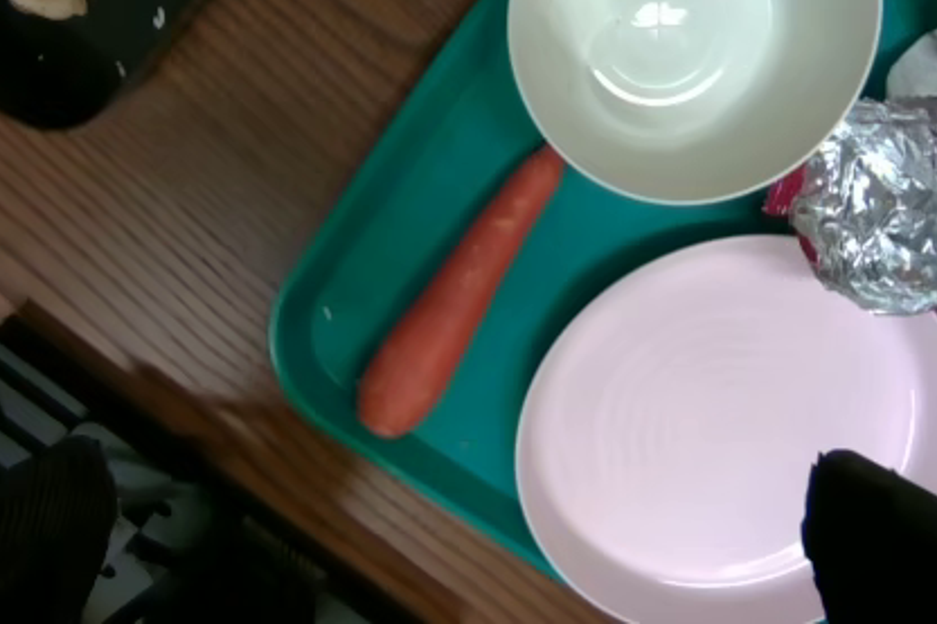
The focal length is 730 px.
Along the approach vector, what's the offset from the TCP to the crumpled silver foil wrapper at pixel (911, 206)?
0.157 m

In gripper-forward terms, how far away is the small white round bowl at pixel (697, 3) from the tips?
0.210 m

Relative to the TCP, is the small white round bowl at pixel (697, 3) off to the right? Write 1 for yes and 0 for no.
1

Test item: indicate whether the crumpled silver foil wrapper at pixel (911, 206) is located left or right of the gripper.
Right

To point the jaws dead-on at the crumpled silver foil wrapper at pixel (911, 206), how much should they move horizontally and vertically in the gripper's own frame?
Right 0.155 m / down 0.034 m

